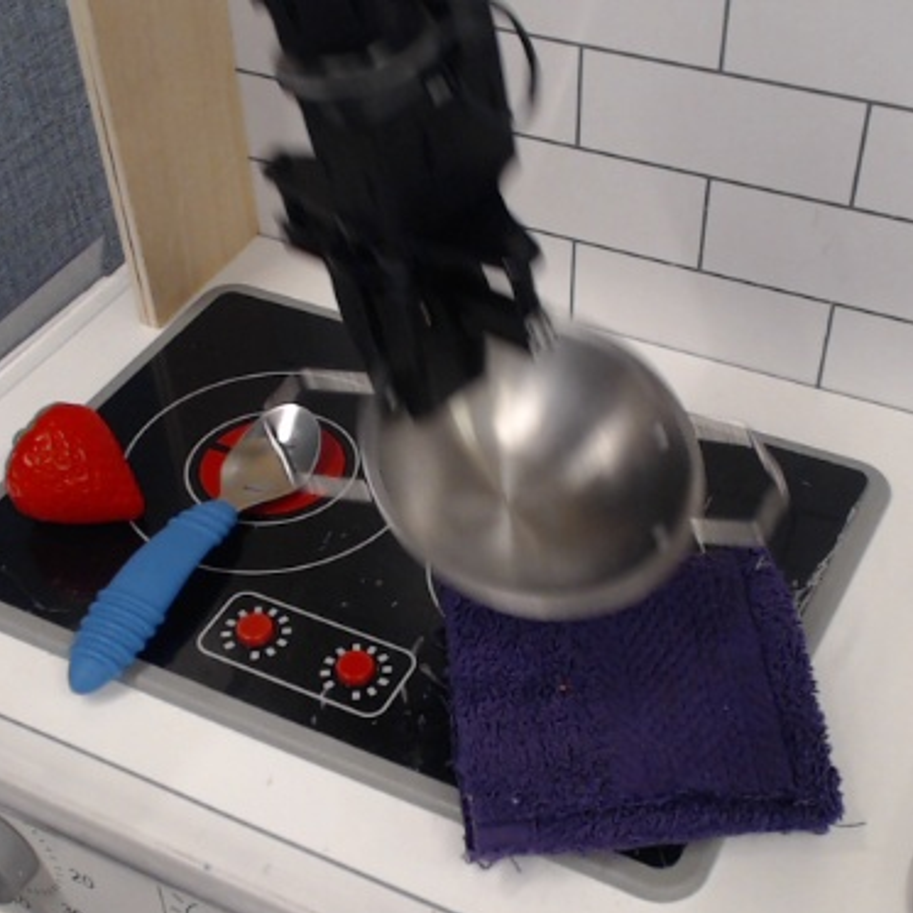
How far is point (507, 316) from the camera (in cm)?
38.4
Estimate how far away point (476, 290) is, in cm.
39.5
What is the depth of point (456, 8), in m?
0.376
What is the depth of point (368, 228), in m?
0.392
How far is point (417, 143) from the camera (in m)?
0.377
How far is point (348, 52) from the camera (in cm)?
35.7
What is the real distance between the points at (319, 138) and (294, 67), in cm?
2.4
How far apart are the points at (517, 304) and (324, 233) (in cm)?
7.9
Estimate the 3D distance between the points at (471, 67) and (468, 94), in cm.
0.7
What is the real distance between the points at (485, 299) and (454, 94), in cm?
5.2
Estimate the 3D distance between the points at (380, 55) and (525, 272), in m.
0.063
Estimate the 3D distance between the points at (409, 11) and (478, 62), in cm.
2.3
